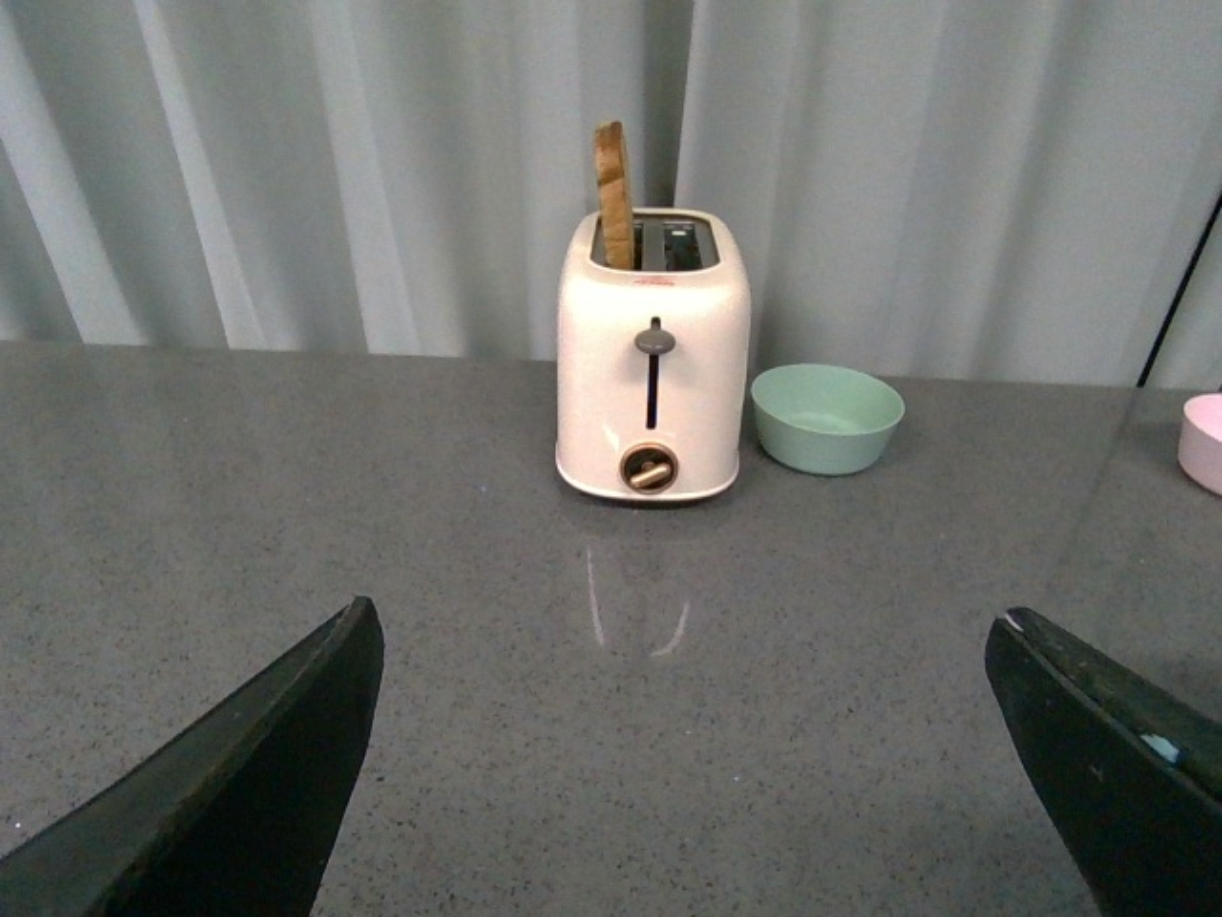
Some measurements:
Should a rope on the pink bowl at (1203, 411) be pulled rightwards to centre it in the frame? no
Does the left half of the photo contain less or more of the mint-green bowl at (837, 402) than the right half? less
